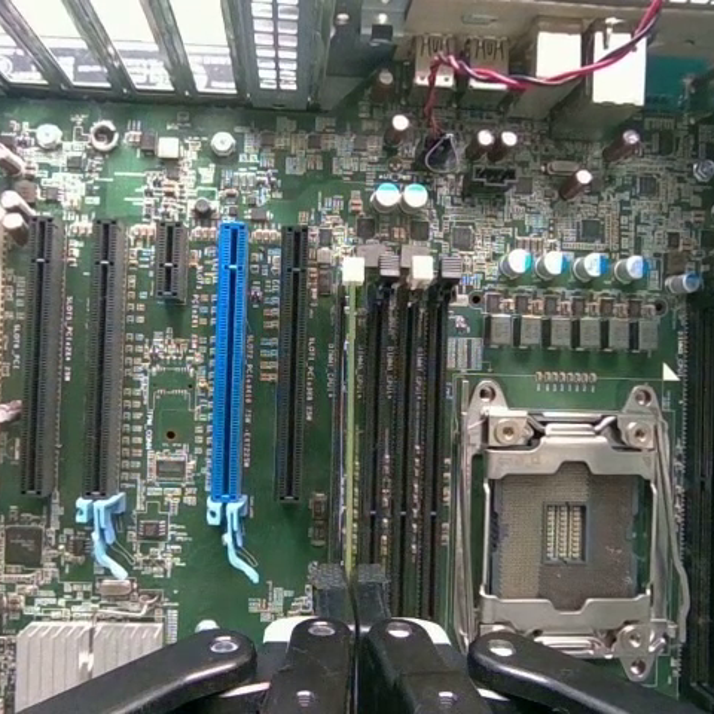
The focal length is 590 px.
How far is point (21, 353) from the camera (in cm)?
19.5
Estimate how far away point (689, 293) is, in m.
0.20
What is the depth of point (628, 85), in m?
0.18
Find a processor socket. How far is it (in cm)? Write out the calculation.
Pixel: (565, 519)
Edges: (457, 527), (677, 534)
Size in pixels = √((677 − 457)² + (534 − 527)²) = 220 px
True size ≈ 7.8 cm
Depth = focal length × true size ÷ size in pixels = 590 × 7.8 ÷ 220 = 20.9 cm
